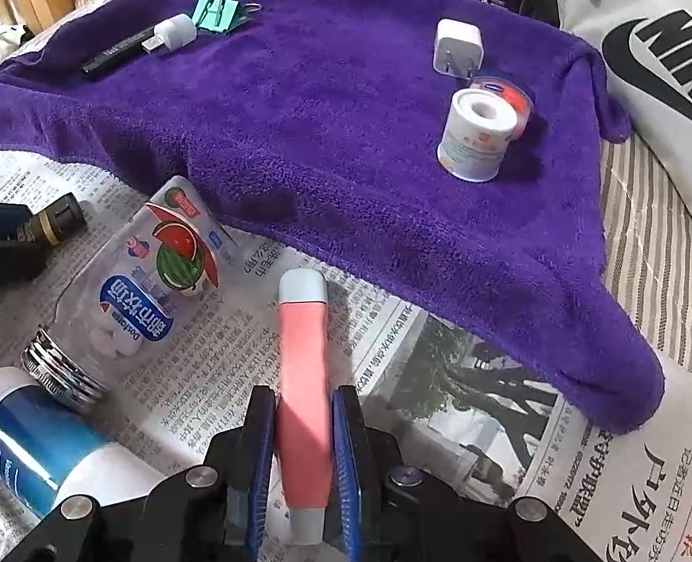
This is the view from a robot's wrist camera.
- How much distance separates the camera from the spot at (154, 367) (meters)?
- I'd say 0.127 meters.
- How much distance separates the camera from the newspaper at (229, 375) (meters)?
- I'd say 0.128 meters.
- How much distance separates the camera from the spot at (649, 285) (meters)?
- I'd say 0.156 meters.
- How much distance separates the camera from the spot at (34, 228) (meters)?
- I'd say 0.142 meters.
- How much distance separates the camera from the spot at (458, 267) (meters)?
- I'd say 0.116 meters.
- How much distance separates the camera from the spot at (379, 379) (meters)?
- I'd say 0.130 meters.
